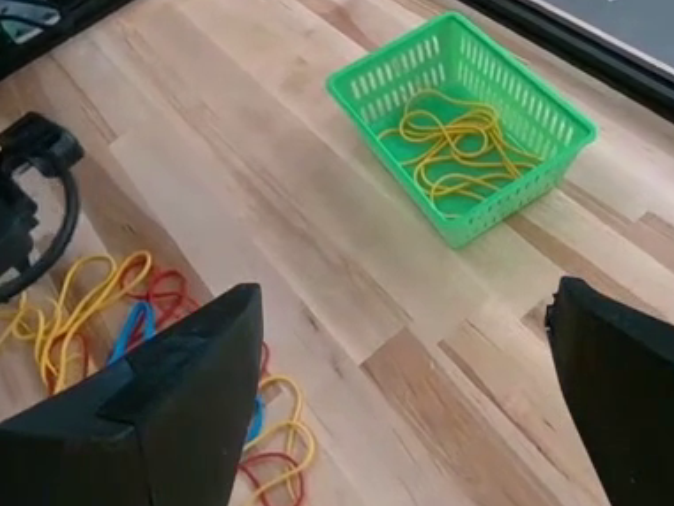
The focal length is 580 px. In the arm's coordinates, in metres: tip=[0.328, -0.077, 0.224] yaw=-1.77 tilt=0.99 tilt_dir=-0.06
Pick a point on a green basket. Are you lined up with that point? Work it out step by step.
Green basket: at (446, 57)
Spot straight below the gripper: (468, 498)
Gap right in the image ~ 0.015 m (as if seen from straight overhead; perspective puts the point's pixel left of the landing spot)
Gap up in the image ~ 0.298 m
Image right, in the arm's axes = (cos(yaw), sin(yaw)) = (cos(-1.77), sin(-1.77)) = (-0.198, -0.980)
Image up, in the arm's axes = (-sin(yaw), cos(yaw)) = (0.980, -0.198)
Move = gap right * image right + gap up * image up = 0.015 * (-0.198, -0.980) + 0.298 * (0.980, -0.198) = (0.289, -0.074) m
New position = tip + move = (0.328, -0.077) + (0.289, -0.074) = (0.617, -0.151) m
Length of the move = sqrt(0.289**2 + (-0.074)**2) = 0.298 m
Lined up (within 0.02 m)? 0.298 >= 0.02, so no
